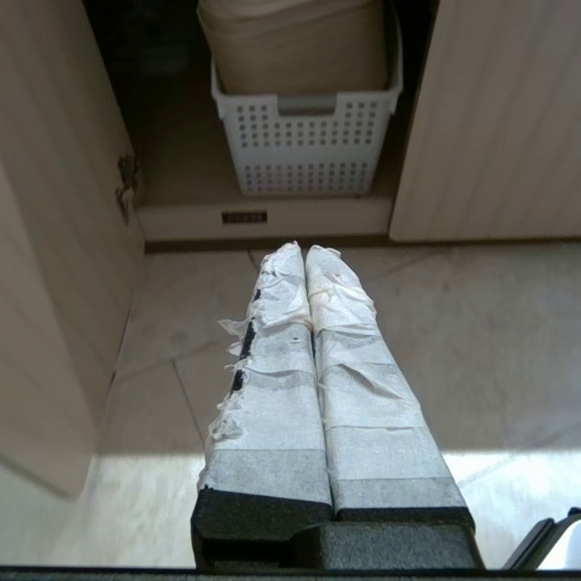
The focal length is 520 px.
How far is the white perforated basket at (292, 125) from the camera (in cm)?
72.6
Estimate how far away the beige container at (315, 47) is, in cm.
70.9
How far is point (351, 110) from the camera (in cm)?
70.6
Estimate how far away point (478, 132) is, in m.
0.65
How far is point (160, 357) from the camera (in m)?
0.80
